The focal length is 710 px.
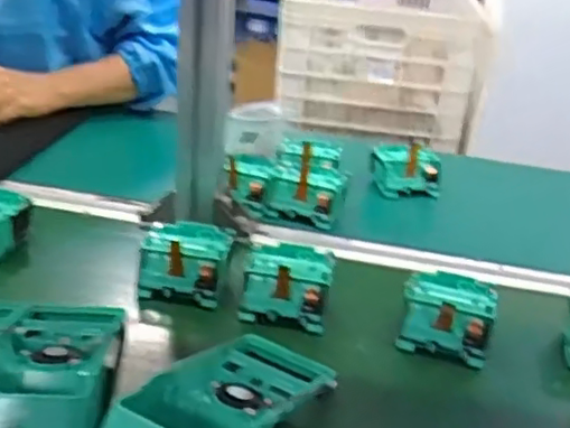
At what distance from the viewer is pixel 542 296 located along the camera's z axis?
621 millimetres

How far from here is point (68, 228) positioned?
72.8cm

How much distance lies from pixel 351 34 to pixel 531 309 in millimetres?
1096

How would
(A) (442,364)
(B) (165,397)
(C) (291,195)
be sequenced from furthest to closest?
(C) (291,195), (A) (442,364), (B) (165,397)

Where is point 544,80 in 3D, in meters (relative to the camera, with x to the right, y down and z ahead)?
(0.626, -0.322, 1.711)

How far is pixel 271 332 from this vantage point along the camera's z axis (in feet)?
1.98

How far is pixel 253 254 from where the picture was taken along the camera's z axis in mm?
623

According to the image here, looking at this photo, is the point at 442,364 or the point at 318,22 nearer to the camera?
the point at 442,364

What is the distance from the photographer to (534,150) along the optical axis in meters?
1.79

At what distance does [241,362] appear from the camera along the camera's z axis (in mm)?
531

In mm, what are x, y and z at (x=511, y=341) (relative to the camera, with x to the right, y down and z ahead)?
(189, 106, 589)

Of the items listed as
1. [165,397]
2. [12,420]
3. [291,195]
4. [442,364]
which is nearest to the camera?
[12,420]

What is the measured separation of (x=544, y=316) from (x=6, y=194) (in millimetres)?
508

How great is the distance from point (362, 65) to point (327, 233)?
93.7cm

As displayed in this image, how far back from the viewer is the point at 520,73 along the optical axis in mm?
1767

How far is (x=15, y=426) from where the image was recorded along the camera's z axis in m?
0.41

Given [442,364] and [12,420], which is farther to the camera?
[442,364]

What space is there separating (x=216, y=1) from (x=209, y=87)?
7.8 centimetres

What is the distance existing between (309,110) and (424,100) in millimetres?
264

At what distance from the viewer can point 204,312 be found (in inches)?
24.50

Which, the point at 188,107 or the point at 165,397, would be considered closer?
the point at 165,397

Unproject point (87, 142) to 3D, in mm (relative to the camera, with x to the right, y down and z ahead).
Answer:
(-272, -98, 993)

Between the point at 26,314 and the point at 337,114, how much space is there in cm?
119.0
